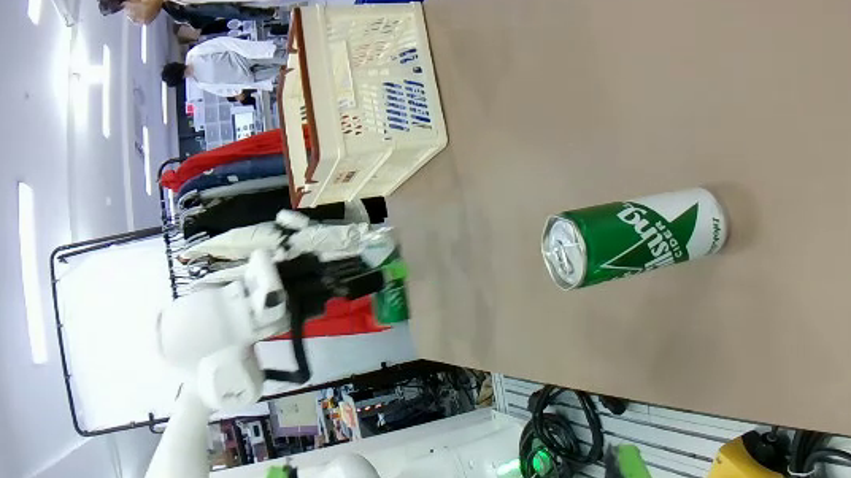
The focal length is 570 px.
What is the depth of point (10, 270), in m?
2.534
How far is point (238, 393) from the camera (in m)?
0.721
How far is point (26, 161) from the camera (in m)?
2.869
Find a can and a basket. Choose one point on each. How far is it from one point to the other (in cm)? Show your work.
Can: pixel (631, 242), depth: about 35.5 cm
Basket: pixel (359, 104), depth: about 79.9 cm
Difference across the image: about 35.9 cm
Depth difference = 79.9 - 35.5 = 44.4 cm
Total distance = sqrt(difference across the image^2 + depth difference^2) = sqrt(35.9^2 + 44.4^2) = 57.1 cm
